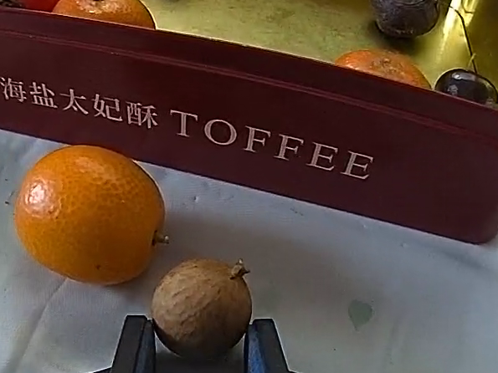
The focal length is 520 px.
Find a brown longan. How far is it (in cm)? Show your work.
Position in the image: (201, 309)
Edges: (149, 309), (252, 309)
Apparent span = 252 - 149 = 103 px
True span ~ 2.4 cm
Distance from the camera = focal length * true span / apparent span = 520 * 2.4 / 103 = 12.1 cm
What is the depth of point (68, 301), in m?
0.136
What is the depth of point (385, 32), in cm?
23.0
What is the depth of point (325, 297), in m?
0.141
